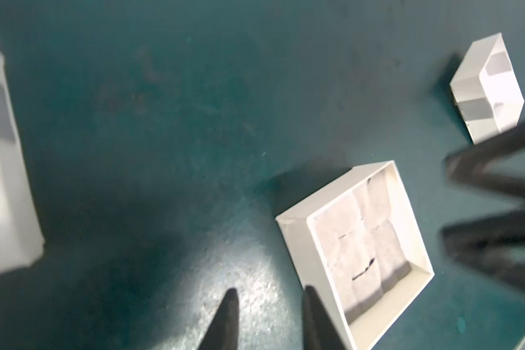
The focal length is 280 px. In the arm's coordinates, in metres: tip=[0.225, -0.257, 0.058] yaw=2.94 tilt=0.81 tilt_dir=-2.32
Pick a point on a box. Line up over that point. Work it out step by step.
Box: pixel (302, 222)
Where the gripper would land: (221, 277)
Offset right in the image ≈ 0.030 m
Offset up in the image ≈ 0.026 m
Image right, in the arm's axes = (cos(yaw), sin(yaw)) = (cos(2.94), sin(2.94)) = (-0.980, 0.200)
Image up, in the arm's axes = (-sin(yaw), cos(yaw)) = (-0.200, -0.980)
Move = offset right · image right + offset up · image up = 0.030 · (-0.980, 0.200) + 0.026 · (-0.200, -0.980) = (-0.035, -0.019) m
Target = tip + move = (0.225, -0.257) + (-0.035, -0.019) = (0.190, -0.276) m
Length of the move = √((-0.035)² + (-0.019)²) = 0.040 m
Already lined up (within 0.02 m)? 0.040 ≥ 0.02, so no
